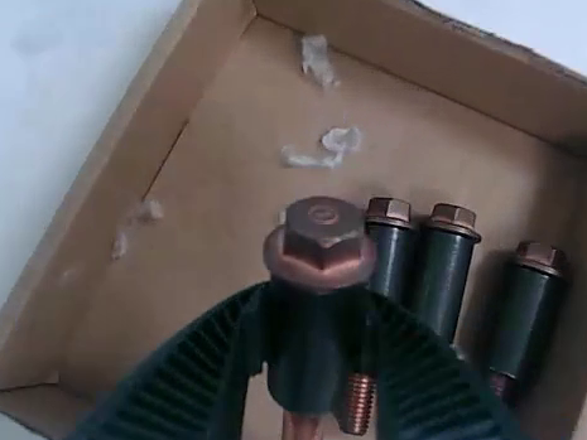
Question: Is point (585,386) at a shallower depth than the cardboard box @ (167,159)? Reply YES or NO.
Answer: YES

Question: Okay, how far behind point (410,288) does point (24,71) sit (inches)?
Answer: 1.3 inches

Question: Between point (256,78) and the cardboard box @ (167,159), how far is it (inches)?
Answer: 1.9 inches

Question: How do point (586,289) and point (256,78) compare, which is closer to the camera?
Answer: point (586,289)

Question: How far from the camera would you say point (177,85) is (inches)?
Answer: 8.4 inches

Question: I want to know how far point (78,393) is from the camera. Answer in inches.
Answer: 8.2 inches

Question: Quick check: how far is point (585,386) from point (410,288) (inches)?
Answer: 2.5 inches

